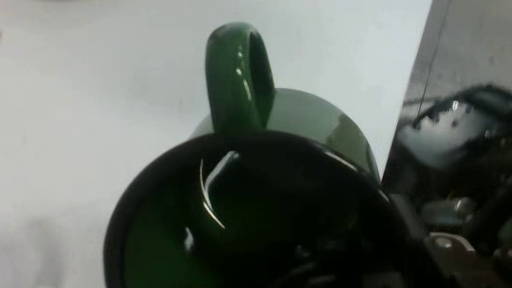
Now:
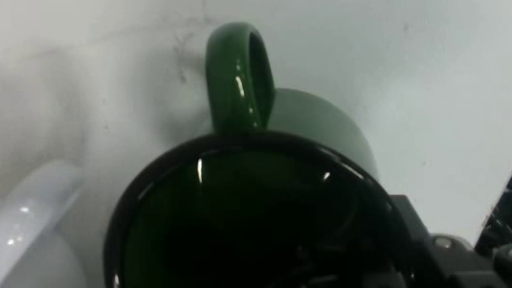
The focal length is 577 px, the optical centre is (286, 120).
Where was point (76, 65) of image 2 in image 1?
[57, 230]
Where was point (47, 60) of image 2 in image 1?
[37, 228]
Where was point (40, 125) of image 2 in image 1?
[28, 276]
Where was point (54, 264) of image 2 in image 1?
out of view
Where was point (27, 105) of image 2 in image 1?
[19, 262]
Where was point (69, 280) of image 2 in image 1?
out of view
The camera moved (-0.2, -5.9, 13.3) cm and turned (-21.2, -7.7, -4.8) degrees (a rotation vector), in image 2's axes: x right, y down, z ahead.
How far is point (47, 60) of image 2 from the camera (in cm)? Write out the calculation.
Match in image 1: (37, 228)
Lens distortion: small
Corrected for the turn = (37, 228) rotated by (21.2, 7.7, 4.8) degrees = (125, -5)
Parallax in x = 125 - 47 = 78 px
Pixels from centre = 125 - 286 = -161 px
Depth = (focal length * move right - pixels from centre * move ahead) / parallax = (577 * (-0.2) - (-161) * 13.3) / 78 = (-115.4 - (-2141.3)) / 78 = 2025.9 / 78 = 26.0 cm
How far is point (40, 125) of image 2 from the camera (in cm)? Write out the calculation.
Match in image 1: (28, 276)
Lens distortion: small
Corrected for the turn = (28, 276) rotated by (21.2, 7.7, 4.8) degrees = (119, 39)
Parallax in y = 39 - 125 = -86 px
Pixels from centre = 39 - 120 = -81 px
Depth = (focal length * move down - pixels from centre * move ahead) / parallax = (577 * (-5.9) - (-81) * 13.3) / (-86) = (-3404.3 - (-1077.3)) / (-86) = -2327 / (-86) = 27.1 cm
